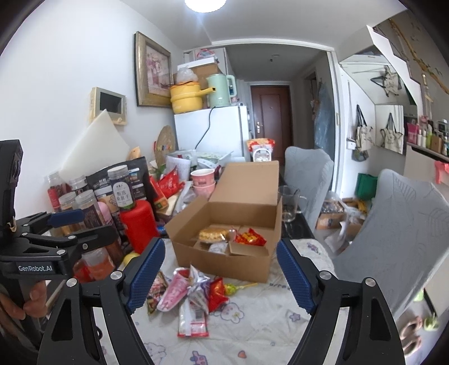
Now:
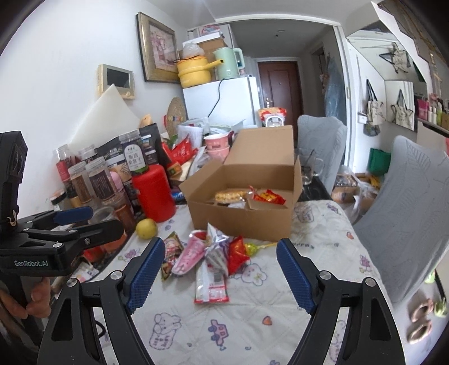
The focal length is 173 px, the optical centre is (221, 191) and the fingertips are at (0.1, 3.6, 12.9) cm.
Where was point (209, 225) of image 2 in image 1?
[192, 267]
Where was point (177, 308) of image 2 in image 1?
[162, 339]
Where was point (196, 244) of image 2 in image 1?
[179, 282]
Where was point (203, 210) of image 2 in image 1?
[186, 251]
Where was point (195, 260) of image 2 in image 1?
[178, 298]
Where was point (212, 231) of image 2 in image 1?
[194, 272]
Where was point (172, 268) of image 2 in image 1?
[157, 304]
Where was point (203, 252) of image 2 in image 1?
[186, 291]
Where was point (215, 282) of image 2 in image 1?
[196, 319]
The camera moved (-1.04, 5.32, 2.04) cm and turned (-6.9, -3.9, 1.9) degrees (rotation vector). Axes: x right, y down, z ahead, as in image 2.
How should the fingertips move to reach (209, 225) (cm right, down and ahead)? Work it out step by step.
Match in image 1: (192, 267)
Lens distortion: too large to triangulate
Depth ≈ 34.1 cm
Right of the camera = (x - centre x) × depth / focal length = (209 - 221) × 34.1 / 173 = -2.4 cm
Down from the camera = (y - centre y) × depth / focal length = (225 - 191) × 34.1 / 173 = 6.7 cm
From the fingertips = (right, down, depth) - fingertips = (-2.4, 6.7, 34.1) - (0.1, 3.6, 12.9) = (-2.5, 3.1, 21.2) cm
Between the fingers? no
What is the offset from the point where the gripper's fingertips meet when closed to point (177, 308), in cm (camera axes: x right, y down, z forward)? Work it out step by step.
Match in image 1: (162, 339)
Lens distortion: too large to triangulate
Depth ≈ 23.9 cm
Right of the camera ≈ -7.4 cm
Down from the camera ≈ 19.8 cm
From the fingertips = (right, down, depth) - fingertips = (-7.4, 19.8, 23.9) - (0.1, 3.6, 12.9) = (-7.5, 16.2, 11.0) cm
Between the fingers? no
